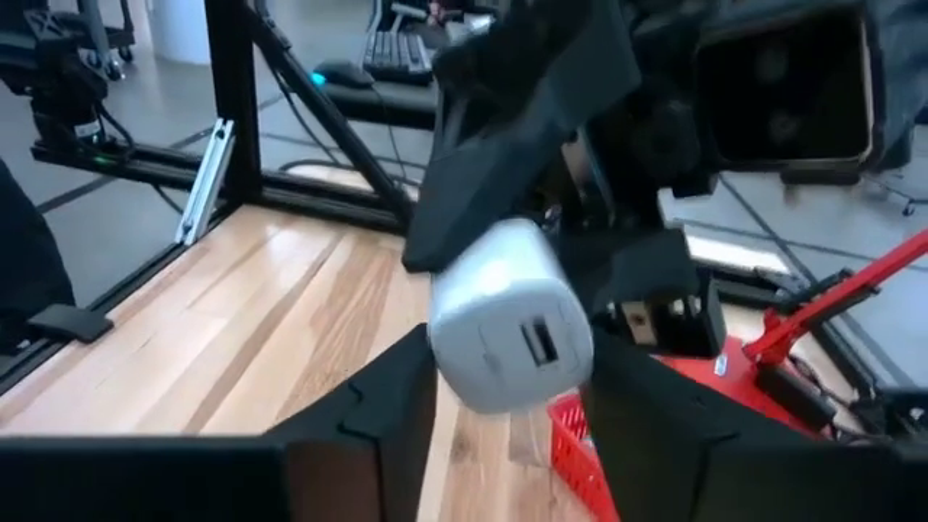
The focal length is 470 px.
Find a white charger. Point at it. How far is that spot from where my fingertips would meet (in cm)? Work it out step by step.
Where the fingertips would meet: at (510, 343), depth ~ 10.9 cm
White charger: at (511, 334), depth ~ 8.5 cm
Ahead = object depth - fingertip depth = 8.5 - 10.9 = -2.4 cm
Right of the fingertips ~ -0.2 cm
Down from the fingertips ~ -0.6 cm
Total distance = sqrt(ahead**2 + right**2 + down**2) = sqrt((-2.4)**2 + (-0.2)**2 + (-0.6)**2) = 2.5 cm
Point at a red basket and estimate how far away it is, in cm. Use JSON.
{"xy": [574, 461], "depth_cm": 33.5}
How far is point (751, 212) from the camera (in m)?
3.29
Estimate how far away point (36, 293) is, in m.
0.41
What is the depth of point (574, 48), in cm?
11.4
